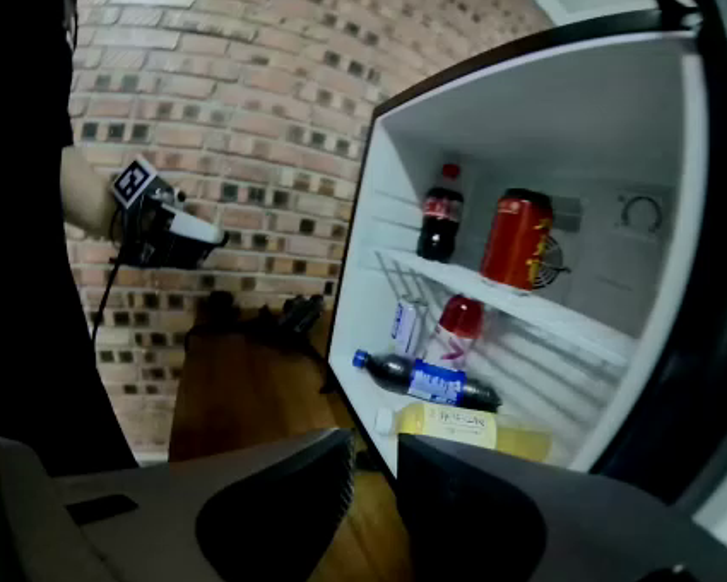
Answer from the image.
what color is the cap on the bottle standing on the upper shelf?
red
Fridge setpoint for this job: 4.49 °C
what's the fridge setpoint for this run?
The fridge setpoint is 4.49 °C.
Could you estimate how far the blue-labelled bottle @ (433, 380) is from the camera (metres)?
0.332 m.
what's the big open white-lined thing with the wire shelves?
It's an open fridge with drinks inside.
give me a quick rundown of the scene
A gripper is facing an open fridge stocked with bottles and cans on two levels. Behind it is a brick wall with a wooden surface below, and someone in dark clothing is on the left holding a device with a square marker on it.
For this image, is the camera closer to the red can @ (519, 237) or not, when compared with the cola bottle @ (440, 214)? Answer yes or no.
Yes.
